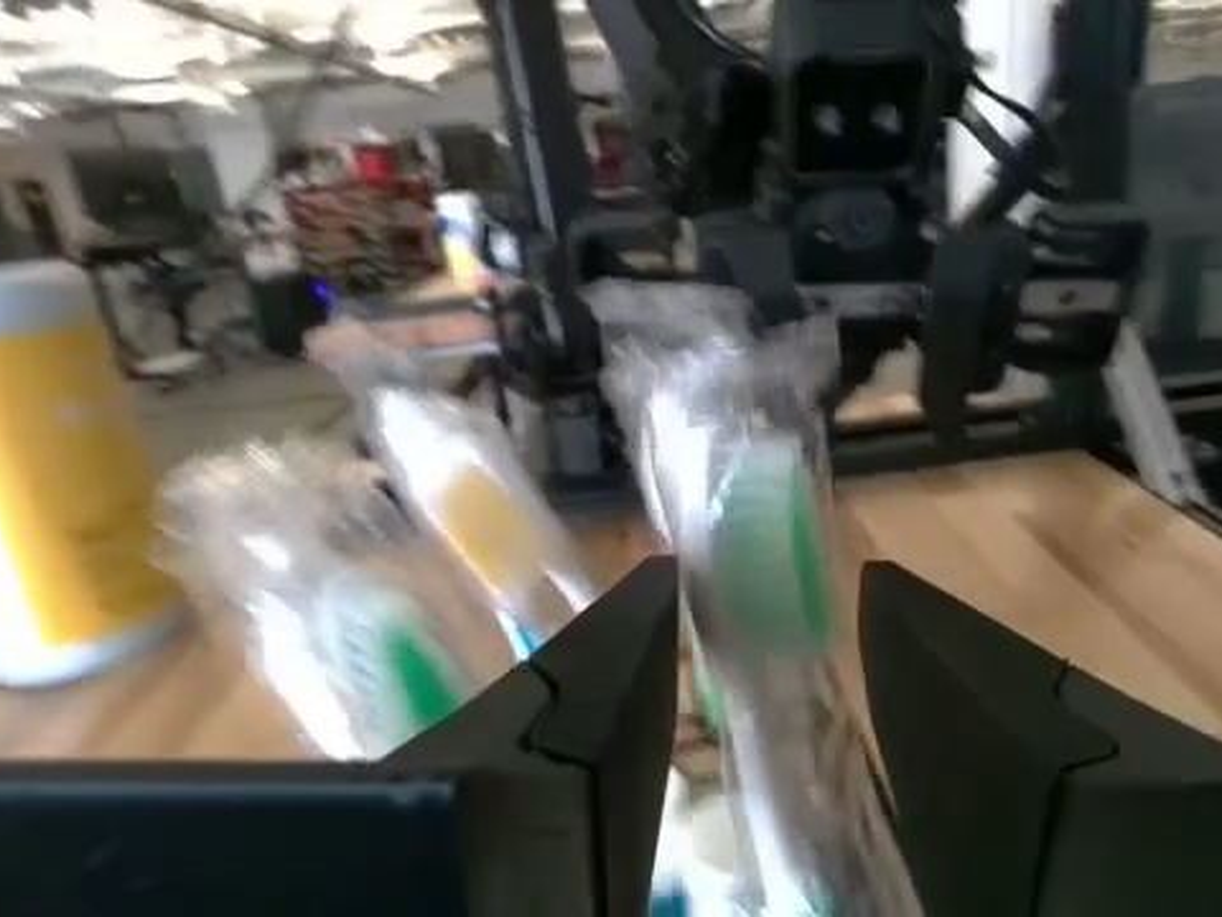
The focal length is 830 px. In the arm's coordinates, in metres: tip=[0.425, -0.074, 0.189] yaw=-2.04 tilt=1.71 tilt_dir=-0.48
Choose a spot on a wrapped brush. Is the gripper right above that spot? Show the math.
Wrapped brush: at (744, 520)
Going straight down, the gripper lands at: (787, 812)
Error right in the picture: about -0.003 m
Error up in the picture: about 0.010 m
Picture right, in the arm's axes = (cos(yaw), sin(yaw)) = (cos(-2.04), sin(-2.04)) = (-0.452, -0.892)
Picture up, in the arm's axes = (-sin(yaw), cos(yaw)) = (0.892, -0.452)
Move = error right * picture right + error up * picture up = -0.003 * (-0.452, -0.892) + 0.010 * (0.892, -0.452) = (0.010, -0.002) m
Goal = tip + move = (0.425, -0.074) + (0.010, -0.002) = (0.435, -0.076) m
Length of the move = sqrt(0.010^2 + (-0.002)^2) = 0.010 m
Lined up (within 0.02 m)? 0.010 < 0.02, so yes
